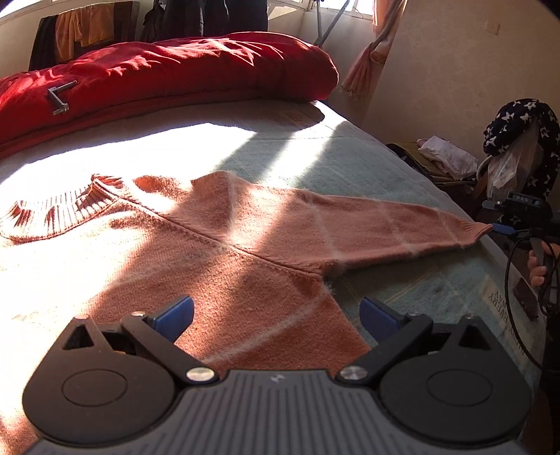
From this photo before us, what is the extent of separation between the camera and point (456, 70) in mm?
997

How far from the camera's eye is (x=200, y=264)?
22.2 centimetres

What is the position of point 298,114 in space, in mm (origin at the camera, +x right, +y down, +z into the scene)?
(55, -314, 624)

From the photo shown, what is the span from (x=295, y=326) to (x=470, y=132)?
1.493 meters

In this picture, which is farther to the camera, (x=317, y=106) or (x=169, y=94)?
(x=317, y=106)

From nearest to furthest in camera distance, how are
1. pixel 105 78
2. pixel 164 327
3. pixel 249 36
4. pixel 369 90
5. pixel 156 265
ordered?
pixel 164 327
pixel 156 265
pixel 105 78
pixel 249 36
pixel 369 90

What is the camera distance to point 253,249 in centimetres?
24.4

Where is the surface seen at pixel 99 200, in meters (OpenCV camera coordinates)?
(-0.207, -0.042, 0.252)

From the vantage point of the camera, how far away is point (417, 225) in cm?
36.5

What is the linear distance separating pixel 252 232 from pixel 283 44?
66.3 centimetres

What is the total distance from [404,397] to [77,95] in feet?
2.092

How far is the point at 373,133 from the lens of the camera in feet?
5.355

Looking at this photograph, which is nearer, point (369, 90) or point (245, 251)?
point (245, 251)

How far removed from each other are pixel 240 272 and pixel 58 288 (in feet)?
0.567

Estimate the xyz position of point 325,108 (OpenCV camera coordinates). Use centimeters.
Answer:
(15.3, -40.6, 75.1)

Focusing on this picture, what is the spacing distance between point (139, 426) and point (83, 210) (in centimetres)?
28.6

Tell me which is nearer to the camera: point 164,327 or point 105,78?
point 164,327

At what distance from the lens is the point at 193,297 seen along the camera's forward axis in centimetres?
19.9

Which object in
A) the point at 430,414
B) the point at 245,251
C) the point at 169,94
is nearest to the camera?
the point at 430,414

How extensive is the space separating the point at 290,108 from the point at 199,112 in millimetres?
262

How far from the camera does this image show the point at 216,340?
0.581ft

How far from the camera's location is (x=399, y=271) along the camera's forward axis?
11.11 inches

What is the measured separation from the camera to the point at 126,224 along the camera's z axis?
24.1cm
